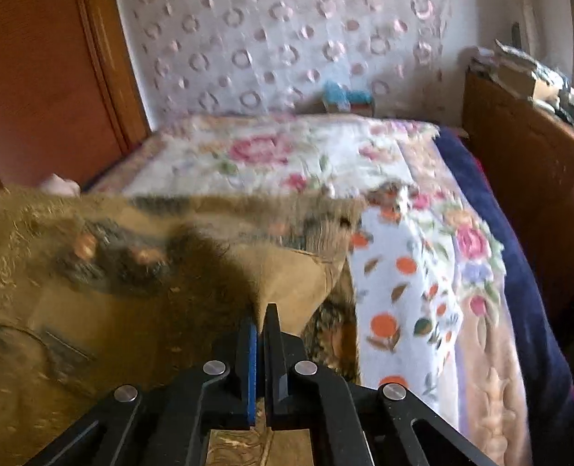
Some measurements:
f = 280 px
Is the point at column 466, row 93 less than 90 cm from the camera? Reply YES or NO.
NO.
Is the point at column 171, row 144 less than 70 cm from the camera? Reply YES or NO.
NO.
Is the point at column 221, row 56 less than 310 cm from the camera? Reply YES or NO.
YES.
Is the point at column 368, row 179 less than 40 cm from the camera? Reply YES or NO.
NO.
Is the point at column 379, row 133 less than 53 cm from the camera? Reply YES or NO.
NO.
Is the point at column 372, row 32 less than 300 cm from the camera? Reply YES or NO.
YES.
